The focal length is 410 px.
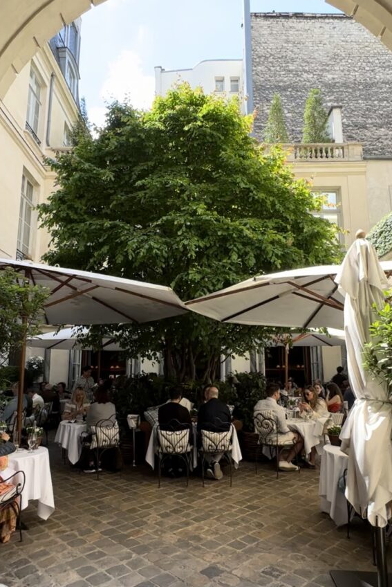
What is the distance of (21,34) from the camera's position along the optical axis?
10.5 ft

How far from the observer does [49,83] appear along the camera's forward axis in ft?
50.5

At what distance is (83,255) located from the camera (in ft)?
26.2

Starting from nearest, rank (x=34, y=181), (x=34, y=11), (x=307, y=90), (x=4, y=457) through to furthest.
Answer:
(x=34, y=11)
(x=4, y=457)
(x=34, y=181)
(x=307, y=90)

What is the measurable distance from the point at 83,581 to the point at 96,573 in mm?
148

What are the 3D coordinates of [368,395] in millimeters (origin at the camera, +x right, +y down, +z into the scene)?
(1306, 772, 3082)

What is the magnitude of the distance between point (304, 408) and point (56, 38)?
17.7 m

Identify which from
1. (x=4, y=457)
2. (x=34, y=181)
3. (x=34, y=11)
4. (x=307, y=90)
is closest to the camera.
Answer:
(x=34, y=11)

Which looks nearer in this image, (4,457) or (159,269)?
(4,457)

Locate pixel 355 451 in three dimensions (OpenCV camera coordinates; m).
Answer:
(1.20, 1.19, 3.04)

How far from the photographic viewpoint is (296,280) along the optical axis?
210 inches

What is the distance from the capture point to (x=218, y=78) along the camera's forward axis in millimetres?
27863

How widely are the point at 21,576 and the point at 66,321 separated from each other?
4.93 meters

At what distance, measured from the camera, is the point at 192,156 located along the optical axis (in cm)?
840

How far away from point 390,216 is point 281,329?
5.73 metres

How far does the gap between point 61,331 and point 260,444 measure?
6.32m

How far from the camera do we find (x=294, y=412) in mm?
7542

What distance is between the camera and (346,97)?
2041 cm

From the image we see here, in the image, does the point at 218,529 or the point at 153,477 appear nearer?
the point at 218,529

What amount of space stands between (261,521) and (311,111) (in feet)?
57.3

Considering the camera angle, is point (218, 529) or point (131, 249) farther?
point (131, 249)

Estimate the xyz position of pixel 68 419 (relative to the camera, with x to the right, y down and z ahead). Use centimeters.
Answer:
(-232, 228, 739)

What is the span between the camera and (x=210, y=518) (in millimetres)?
4479
